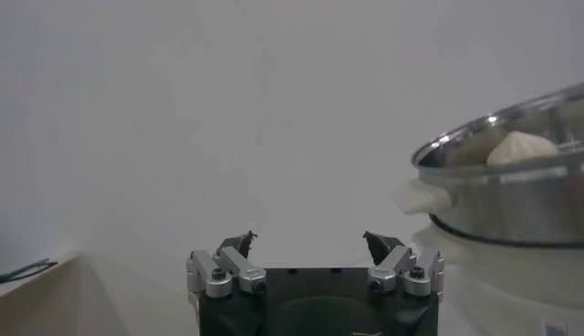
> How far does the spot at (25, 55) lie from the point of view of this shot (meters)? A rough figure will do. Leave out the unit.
0.57
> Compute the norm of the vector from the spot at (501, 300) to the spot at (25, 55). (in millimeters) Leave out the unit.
842
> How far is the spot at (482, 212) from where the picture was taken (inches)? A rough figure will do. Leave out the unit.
10
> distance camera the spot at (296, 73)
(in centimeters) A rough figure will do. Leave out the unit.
60
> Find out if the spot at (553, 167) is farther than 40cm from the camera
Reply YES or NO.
NO
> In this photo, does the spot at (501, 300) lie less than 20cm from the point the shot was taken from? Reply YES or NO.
NO
